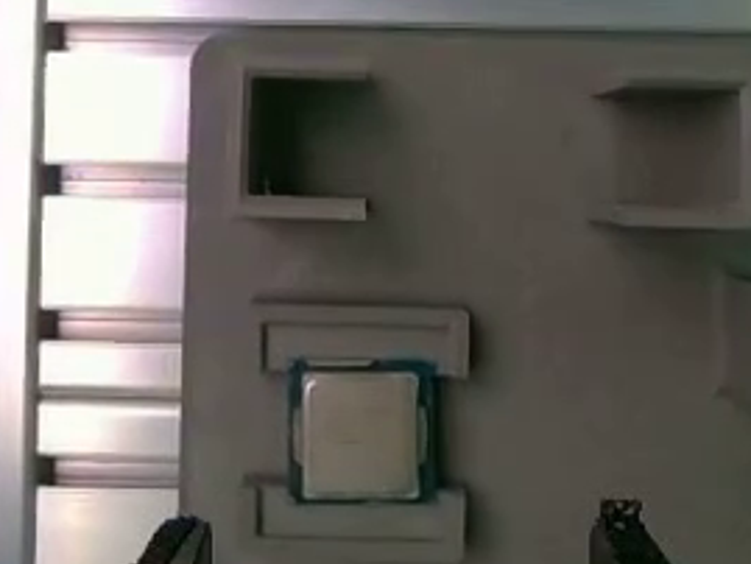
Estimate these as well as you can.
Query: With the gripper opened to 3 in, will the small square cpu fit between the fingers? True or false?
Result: true
